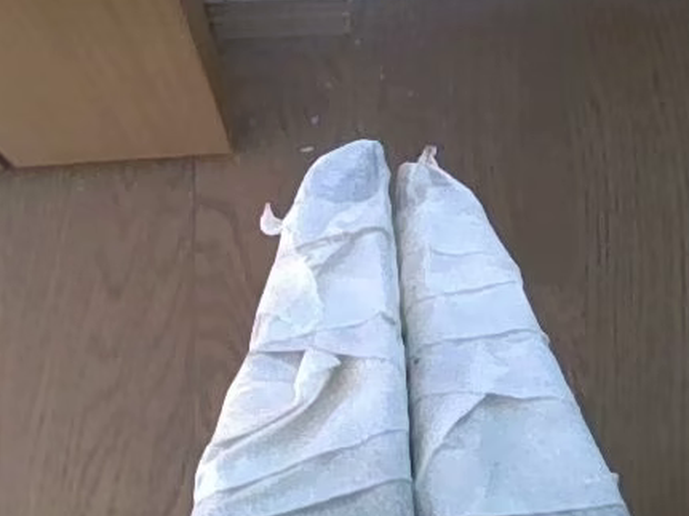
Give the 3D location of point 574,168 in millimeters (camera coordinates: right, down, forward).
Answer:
(164, -65, 763)

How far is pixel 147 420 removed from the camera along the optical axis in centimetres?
71.3

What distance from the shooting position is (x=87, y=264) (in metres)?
0.735

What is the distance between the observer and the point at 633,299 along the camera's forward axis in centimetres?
74.4

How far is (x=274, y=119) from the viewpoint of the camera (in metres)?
0.764

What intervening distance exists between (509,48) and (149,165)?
280mm

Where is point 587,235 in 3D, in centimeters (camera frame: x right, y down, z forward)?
(17.0, -1.6, 75.3)

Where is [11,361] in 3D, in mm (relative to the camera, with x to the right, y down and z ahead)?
(-233, 72, 716)

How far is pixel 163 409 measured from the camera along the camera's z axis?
2.349 feet

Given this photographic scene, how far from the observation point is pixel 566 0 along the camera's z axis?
31.10 inches

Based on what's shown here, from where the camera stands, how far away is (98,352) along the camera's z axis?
2.369 ft

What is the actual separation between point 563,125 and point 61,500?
442 mm

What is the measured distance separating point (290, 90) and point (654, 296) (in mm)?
299

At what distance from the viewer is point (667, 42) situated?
785 millimetres

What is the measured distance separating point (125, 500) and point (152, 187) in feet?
0.724

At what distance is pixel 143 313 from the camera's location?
0.730 m

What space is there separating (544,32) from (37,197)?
1.290 feet
